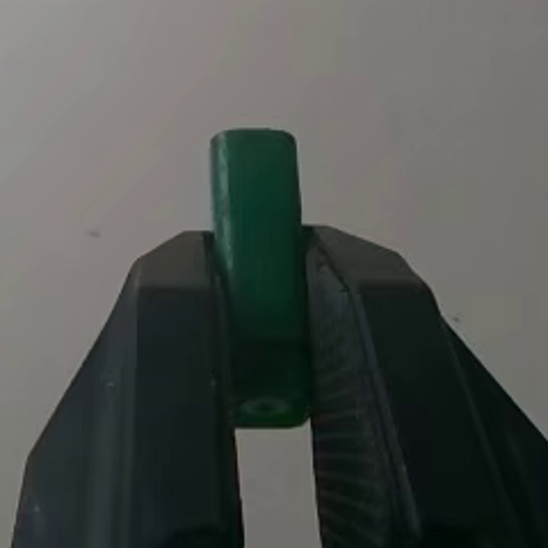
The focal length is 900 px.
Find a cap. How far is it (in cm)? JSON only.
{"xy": [256, 236], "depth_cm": 9.5}
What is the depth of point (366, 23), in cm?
26.5
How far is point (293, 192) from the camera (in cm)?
9.7
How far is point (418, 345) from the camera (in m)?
0.072
